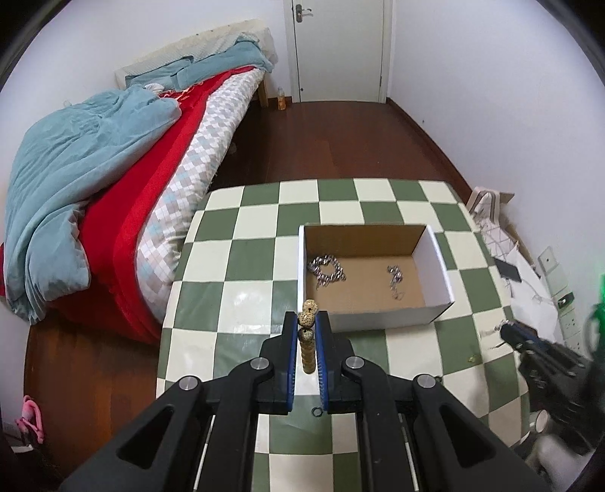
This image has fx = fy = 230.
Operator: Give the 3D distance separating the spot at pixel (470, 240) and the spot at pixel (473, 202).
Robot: 43.7 centimetres.
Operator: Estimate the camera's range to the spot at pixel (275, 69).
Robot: 156.9 centimetres.
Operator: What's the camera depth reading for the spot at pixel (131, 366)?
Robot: 63.3 centimetres.
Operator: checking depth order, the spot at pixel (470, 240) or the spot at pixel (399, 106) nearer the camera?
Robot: The spot at pixel (470, 240).
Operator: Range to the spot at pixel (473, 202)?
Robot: 64.4 centimetres.
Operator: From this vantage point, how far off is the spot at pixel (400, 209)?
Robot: 40.3 centimetres.
